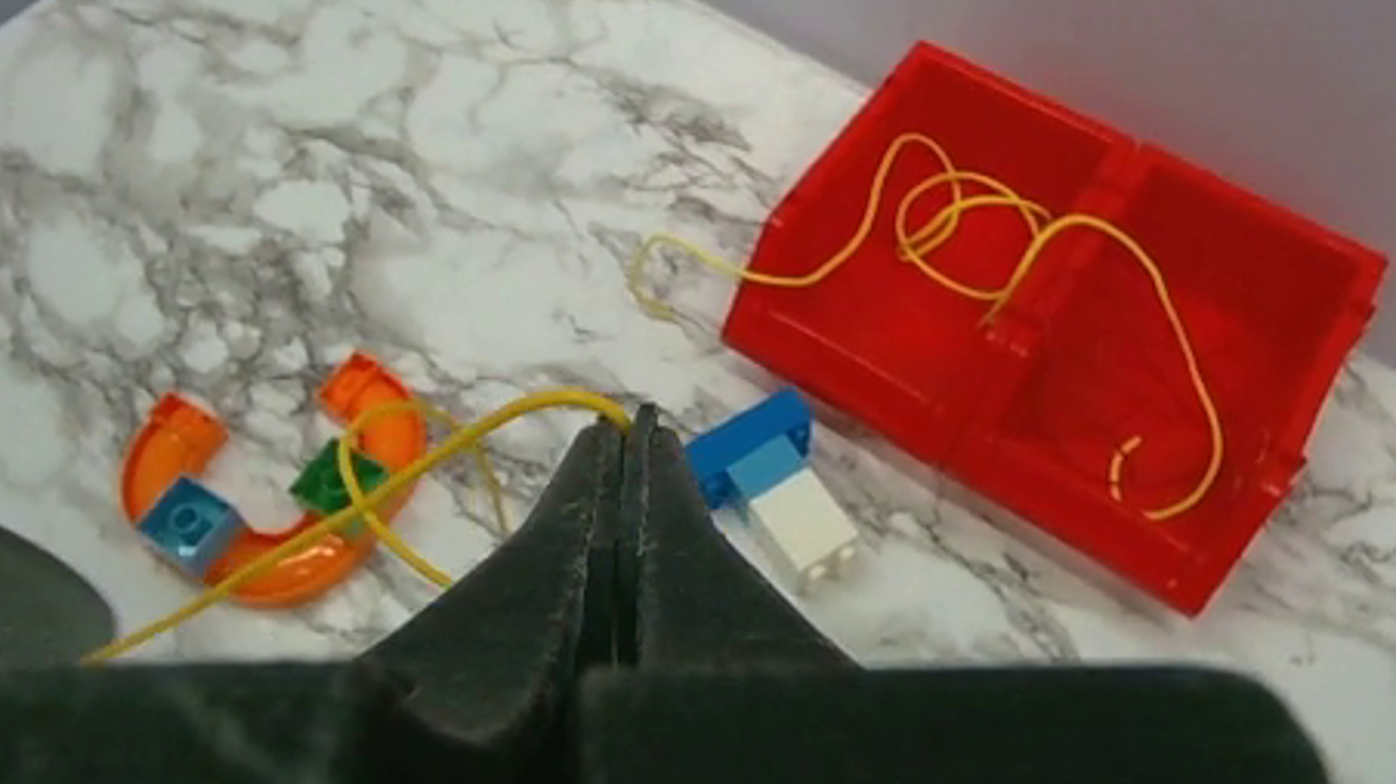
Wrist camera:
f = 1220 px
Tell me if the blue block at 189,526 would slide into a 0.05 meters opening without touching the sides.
Yep.
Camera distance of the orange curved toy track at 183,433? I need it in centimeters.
Approx. 57.1 centimeters.
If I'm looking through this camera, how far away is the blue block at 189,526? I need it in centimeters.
Approx. 53.2 centimeters.
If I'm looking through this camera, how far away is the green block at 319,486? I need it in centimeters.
Approx. 53.2 centimeters.
